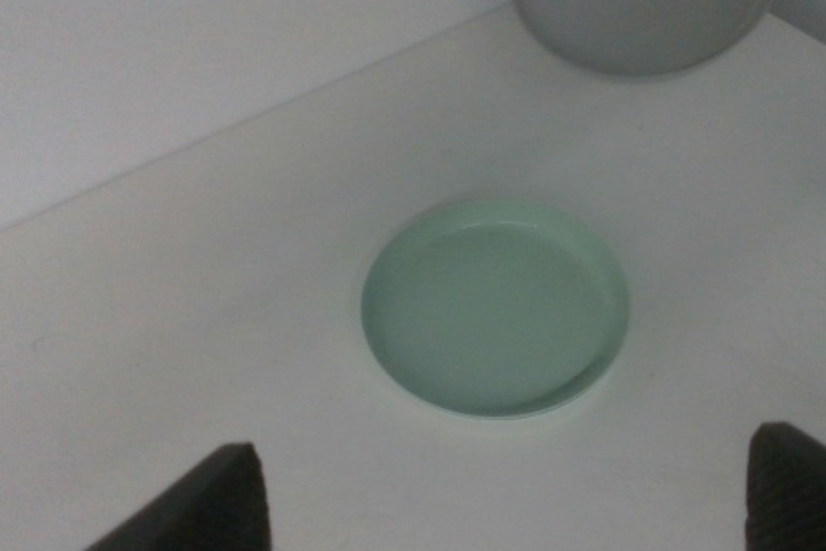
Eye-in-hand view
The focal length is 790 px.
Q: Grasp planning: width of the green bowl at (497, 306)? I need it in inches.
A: around 7 inches
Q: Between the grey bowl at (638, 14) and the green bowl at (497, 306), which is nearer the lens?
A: the green bowl
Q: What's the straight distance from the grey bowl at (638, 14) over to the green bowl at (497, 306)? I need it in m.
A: around 0.39 metres
